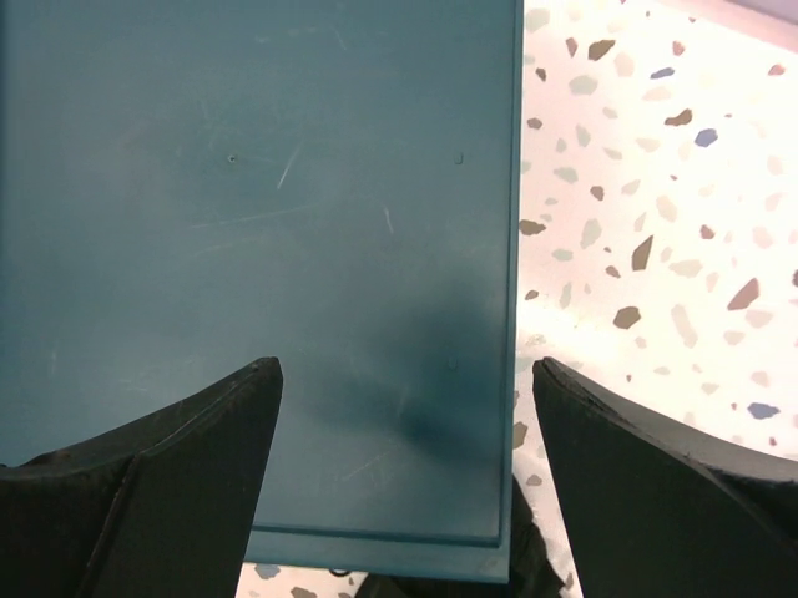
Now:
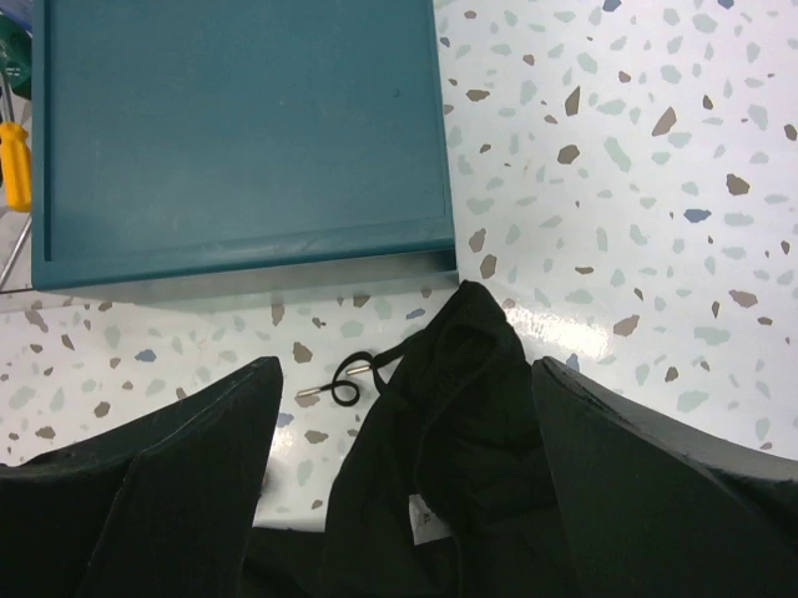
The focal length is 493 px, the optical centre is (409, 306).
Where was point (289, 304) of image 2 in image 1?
hidden
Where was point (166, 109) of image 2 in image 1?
[146, 327]
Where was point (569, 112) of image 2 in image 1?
[635, 266]
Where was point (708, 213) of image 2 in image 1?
[776, 411]
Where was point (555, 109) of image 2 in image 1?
[620, 259]
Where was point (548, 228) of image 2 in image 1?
hidden
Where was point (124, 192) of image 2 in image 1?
[85, 431]
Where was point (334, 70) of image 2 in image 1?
[375, 316]
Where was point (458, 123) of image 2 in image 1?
hidden
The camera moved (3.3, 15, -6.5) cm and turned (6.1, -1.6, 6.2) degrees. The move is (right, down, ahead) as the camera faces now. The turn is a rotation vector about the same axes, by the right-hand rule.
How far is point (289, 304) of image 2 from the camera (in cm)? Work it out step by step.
Match in image 1: hidden, so can't triangulate
Depth by eye ≈ 41.3 cm
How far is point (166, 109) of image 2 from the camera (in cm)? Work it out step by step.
Match in image 1: (146, 327)
Lens distortion: small
Corrected for the turn = (146, 327) rotated by (-6.1, 1.6, -6.2) degrees = (167, 407)
Parallax in y = 407 - 109 = 298 px
Pixels from centre = 407 - 306 = 101 px
Depth = (focal length * move down - pixels from centre * move ahead) / parallax = (493 * 15 - 101 * (-6.5)) / 298 = (7395 - (-656.5)) / 298 = 8051.5 / 298 = 27.0 cm
